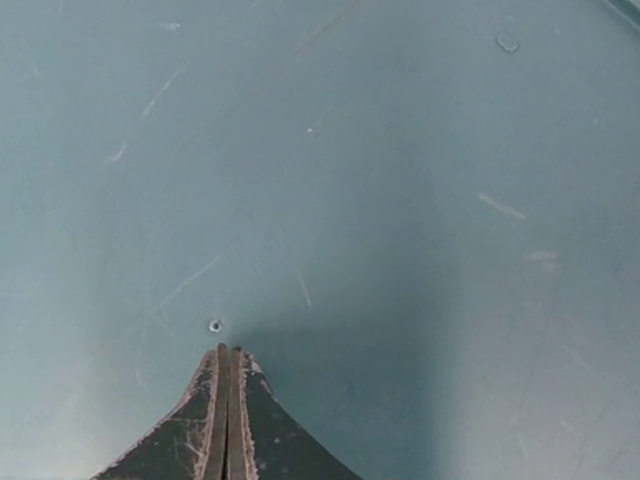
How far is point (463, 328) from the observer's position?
14.7cm

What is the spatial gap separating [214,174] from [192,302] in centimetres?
3.1

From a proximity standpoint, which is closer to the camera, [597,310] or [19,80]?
[597,310]

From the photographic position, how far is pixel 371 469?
14.6cm

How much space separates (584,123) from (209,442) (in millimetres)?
109

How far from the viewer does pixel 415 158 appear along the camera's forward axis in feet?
0.50

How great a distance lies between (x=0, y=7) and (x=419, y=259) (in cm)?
12.9

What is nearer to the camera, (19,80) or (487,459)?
(487,459)

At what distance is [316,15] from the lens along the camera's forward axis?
0.521 feet

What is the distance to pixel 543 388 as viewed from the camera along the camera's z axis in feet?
0.47

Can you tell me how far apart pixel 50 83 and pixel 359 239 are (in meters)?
0.09

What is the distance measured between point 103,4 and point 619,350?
0.15 meters

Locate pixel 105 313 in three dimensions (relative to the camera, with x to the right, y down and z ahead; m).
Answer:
(-0.054, 0.018, 0.156)

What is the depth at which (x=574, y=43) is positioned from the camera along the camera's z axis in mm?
152

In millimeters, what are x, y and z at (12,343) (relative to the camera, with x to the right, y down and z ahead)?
(-80, 27, 158)

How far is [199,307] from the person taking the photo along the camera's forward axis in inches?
6.07

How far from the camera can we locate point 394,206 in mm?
152

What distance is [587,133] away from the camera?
150mm

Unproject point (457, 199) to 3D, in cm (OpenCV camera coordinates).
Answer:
(3.0, -0.9, 15.1)

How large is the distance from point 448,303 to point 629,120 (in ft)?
0.18
